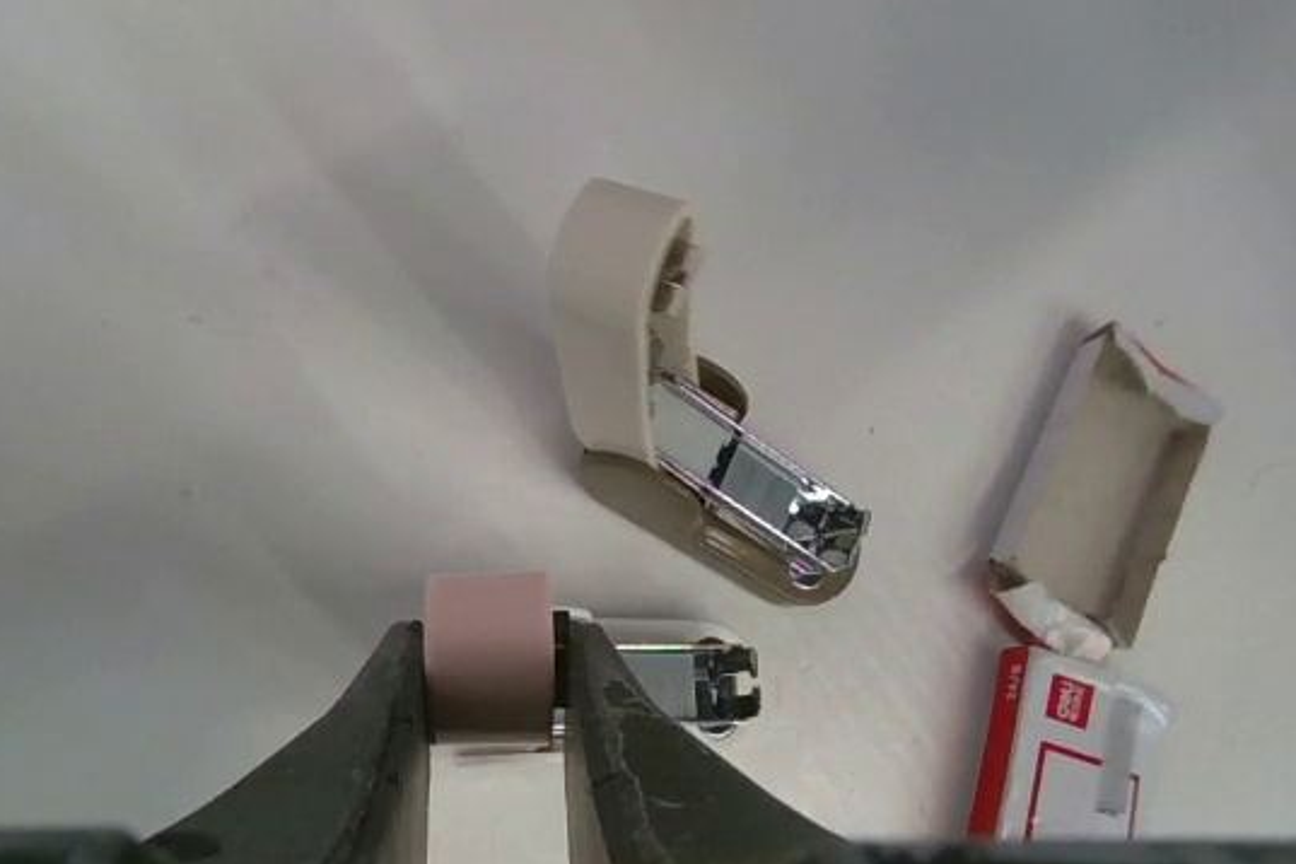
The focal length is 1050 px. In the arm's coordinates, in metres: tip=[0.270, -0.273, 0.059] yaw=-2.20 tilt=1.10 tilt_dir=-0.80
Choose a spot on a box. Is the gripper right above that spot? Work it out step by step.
Box: pixel (1080, 725)
Going straight down, the gripper lands at: (419, 669)
Offset right in the image ≈ 0.143 m
Offset up in the image ≈ -0.012 m
Image right, in the arm's axes = (cos(yaw), sin(yaw)) = (cos(-2.20), sin(-2.20)) = (-0.589, -0.808)
Image up, in the arm's axes = (-sin(yaw), cos(yaw)) = (0.808, -0.589)
Move = offset right × image right + offset up × image up = 0.143 × (-0.589, -0.808) + (-0.012) × (0.808, -0.589) = (-0.094, -0.108) m
Goal = tip + move = (0.270, -0.273) + (-0.094, -0.108) = (0.176, -0.381) m
Distance to move = √((-0.094)² + (-0.108)²) = 0.143 m
Lined up (within 0.02 m)? 0.143 ≥ 0.02, so no
